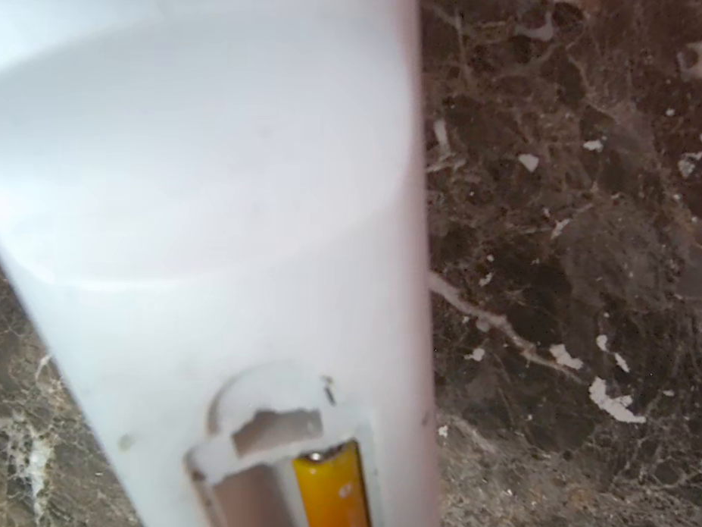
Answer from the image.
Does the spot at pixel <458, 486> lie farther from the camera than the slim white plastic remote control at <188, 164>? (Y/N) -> Y
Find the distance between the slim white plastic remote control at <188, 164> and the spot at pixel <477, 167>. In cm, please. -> ~13.1 cm
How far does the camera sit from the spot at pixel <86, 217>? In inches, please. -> ~2.0 in
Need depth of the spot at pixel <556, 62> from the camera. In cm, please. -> ~16.6 cm
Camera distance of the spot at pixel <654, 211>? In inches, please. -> ~6.5 in
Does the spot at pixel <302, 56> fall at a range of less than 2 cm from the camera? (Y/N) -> N
